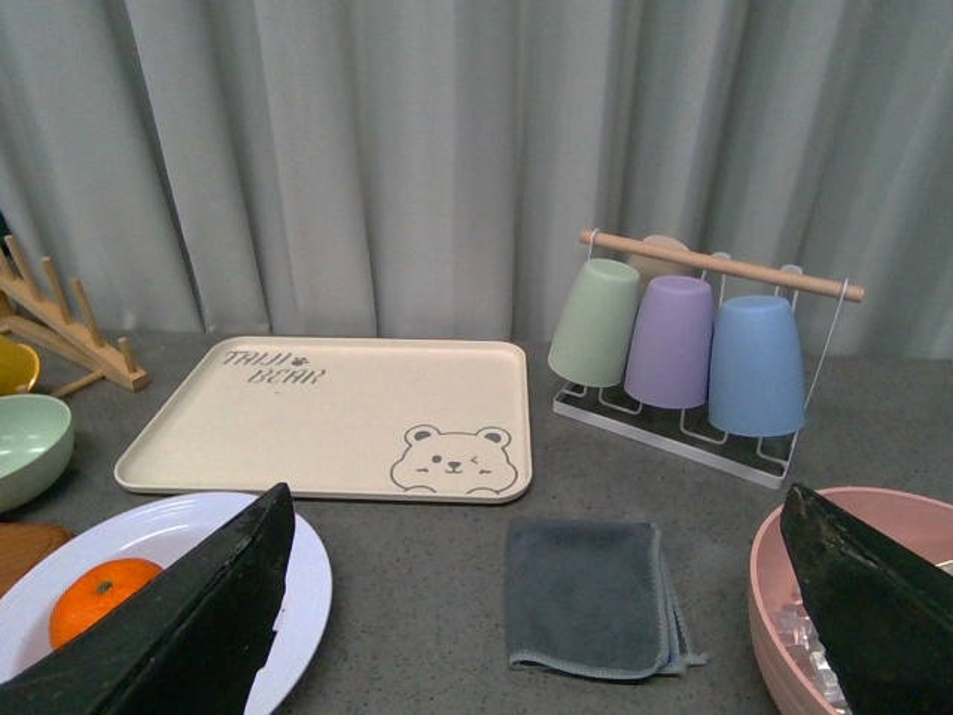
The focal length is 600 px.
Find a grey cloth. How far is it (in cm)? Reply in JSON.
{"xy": [587, 592], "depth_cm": 42.9}
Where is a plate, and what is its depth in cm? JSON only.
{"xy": [307, 589], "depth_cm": 40.5}
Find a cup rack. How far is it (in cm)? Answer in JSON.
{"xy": [681, 438], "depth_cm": 59.1}
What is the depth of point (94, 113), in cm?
64.2
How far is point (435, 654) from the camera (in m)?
0.394
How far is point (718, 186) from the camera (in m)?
0.710
